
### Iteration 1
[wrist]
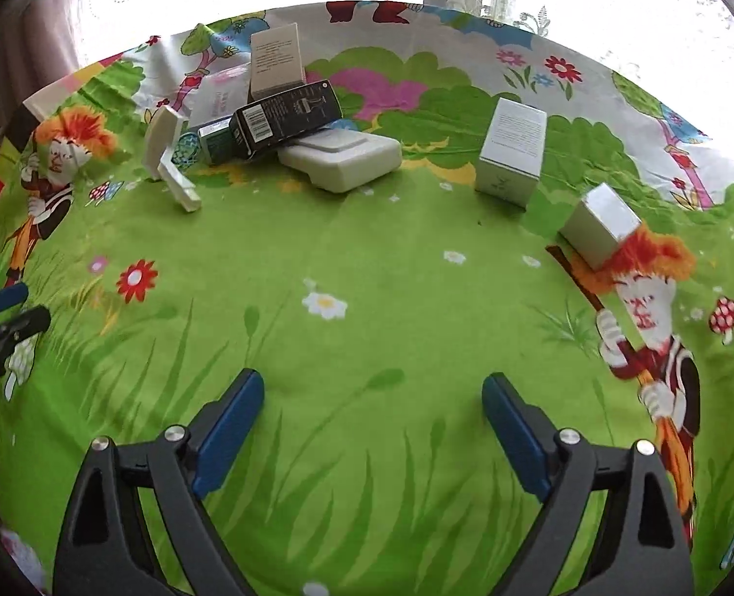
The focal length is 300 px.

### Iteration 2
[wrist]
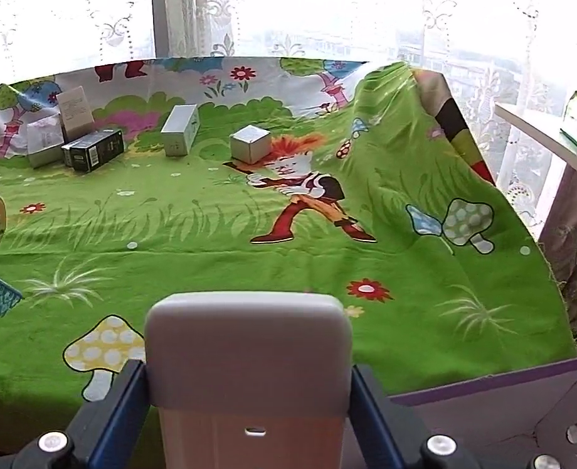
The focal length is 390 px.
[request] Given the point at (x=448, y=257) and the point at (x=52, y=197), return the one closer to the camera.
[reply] The point at (x=448, y=257) is closer to the camera.
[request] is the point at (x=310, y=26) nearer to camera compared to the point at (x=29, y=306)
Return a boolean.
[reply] false
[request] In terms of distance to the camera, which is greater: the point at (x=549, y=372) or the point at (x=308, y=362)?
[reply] That would be the point at (x=549, y=372).
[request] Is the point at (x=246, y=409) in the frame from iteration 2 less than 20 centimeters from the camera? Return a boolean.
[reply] true
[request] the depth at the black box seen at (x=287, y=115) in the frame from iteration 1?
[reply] Close to 19.2 centimeters.
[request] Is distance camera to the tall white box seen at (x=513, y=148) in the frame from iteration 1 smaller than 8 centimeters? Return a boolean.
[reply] false
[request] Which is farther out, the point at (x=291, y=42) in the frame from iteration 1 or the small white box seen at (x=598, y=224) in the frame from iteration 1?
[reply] The point at (x=291, y=42) in the frame from iteration 1 is more distant.
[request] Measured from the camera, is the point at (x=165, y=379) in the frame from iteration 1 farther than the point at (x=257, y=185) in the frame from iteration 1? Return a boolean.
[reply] false
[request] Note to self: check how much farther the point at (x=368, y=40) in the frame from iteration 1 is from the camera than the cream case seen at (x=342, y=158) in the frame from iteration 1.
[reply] Close to 6.6 centimeters.
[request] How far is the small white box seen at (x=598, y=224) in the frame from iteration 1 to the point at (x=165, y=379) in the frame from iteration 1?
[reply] About 25.2 centimeters, straight-line.
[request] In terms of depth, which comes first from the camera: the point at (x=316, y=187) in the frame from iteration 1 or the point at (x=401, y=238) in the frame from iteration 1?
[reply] The point at (x=401, y=238) in the frame from iteration 1, it seems.
